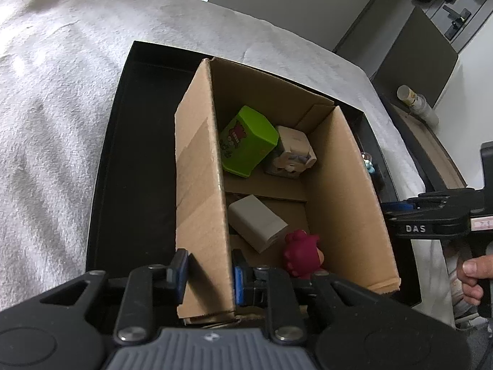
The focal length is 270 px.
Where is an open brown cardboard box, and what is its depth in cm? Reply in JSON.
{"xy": [203, 181], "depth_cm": 17.0}
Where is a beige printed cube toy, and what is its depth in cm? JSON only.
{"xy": [293, 152], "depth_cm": 26.4}
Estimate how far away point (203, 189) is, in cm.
16.8
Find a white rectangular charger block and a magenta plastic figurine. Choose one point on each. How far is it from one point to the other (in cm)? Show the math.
White rectangular charger block: at (258, 222), depth ≈ 22.5 cm
Magenta plastic figurine: at (300, 251), depth ≈ 21.6 cm
Offset in the image plane ≈ 4.4 cm
Depth offset = 22.5 − 21.6 = 0.9 cm
Straight-line distance = √(offset in the image plane² + depth offset²) = √(4.4² + 0.9²) = 4.5 cm
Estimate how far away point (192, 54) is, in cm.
33.1
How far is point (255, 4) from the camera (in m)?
1.32
